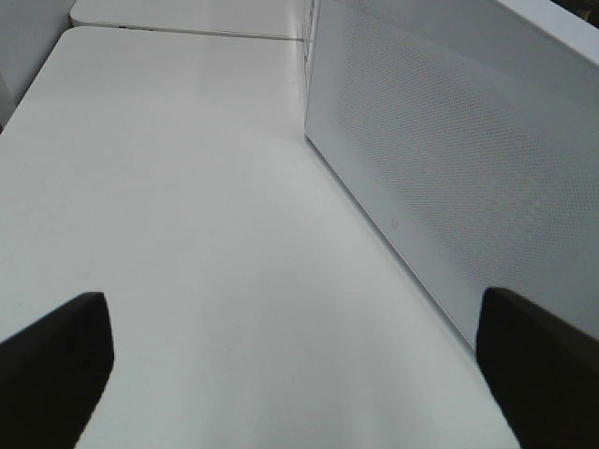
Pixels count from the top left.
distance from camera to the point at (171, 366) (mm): 355
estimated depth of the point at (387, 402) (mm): 349
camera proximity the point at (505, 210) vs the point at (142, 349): point at (505, 210)
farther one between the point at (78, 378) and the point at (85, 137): point at (85, 137)
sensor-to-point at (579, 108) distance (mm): 241
